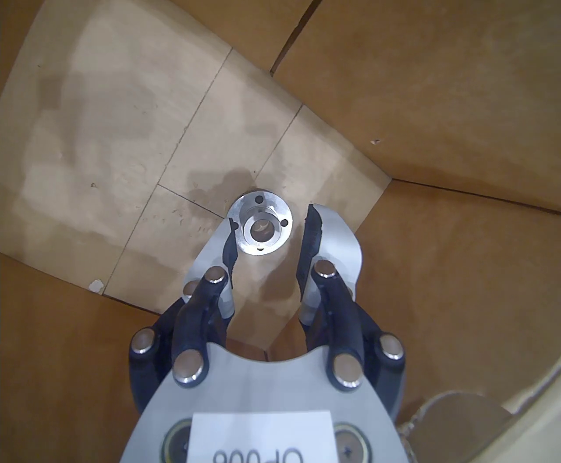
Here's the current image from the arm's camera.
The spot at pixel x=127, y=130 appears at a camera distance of 6 in.
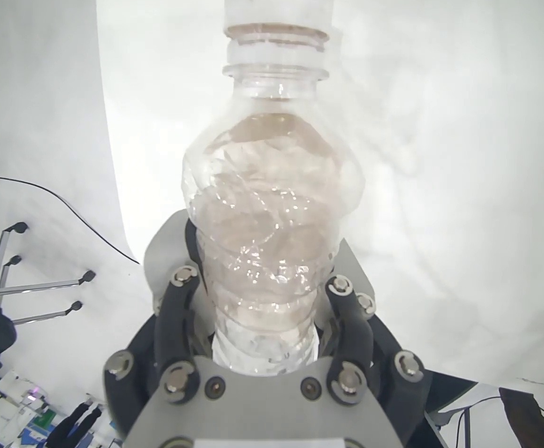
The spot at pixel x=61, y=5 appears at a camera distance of 23 in.
